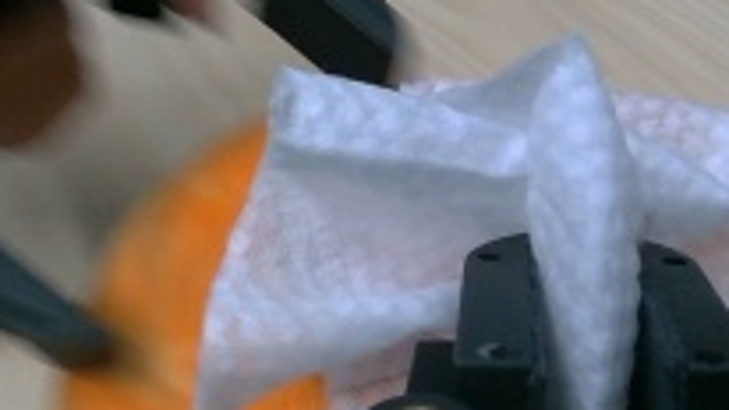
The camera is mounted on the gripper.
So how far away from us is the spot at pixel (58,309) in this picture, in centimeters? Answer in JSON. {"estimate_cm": 13.1}
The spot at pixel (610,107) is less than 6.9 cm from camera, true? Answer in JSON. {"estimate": false}
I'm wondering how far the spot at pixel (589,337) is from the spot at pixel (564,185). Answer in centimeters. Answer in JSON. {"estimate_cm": 1.8}
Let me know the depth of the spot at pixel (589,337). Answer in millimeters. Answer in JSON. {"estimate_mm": 81}
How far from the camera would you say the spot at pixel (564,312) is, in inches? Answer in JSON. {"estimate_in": 3.3}
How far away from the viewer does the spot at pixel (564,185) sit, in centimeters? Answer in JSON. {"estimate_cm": 8.8}
